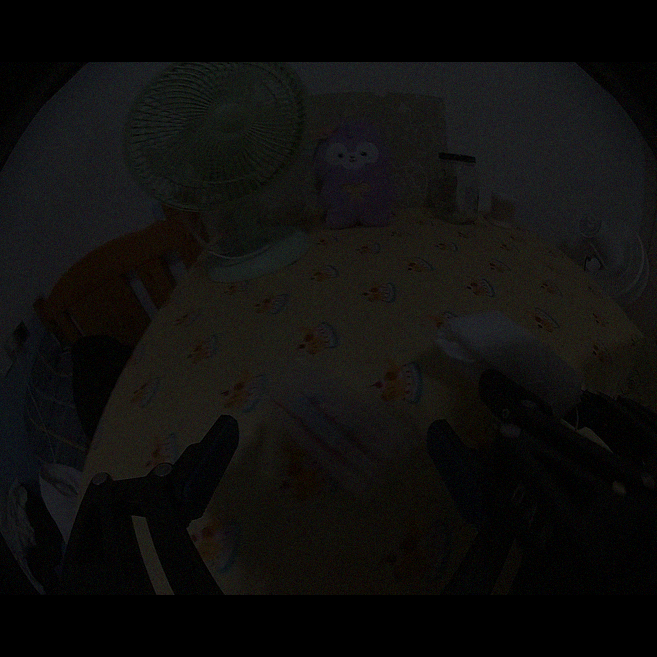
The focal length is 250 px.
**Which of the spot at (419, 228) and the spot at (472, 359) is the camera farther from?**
the spot at (419, 228)

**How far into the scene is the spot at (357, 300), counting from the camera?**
approx. 9.9 inches

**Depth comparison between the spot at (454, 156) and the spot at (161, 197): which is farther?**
the spot at (454, 156)

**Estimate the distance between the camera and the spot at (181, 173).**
approx. 6.9 inches

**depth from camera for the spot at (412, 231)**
approx. 14.7 inches

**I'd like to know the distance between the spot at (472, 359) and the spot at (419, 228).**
approx. 13.7 inches

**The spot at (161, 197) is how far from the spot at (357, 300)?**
approx. 9.5 inches

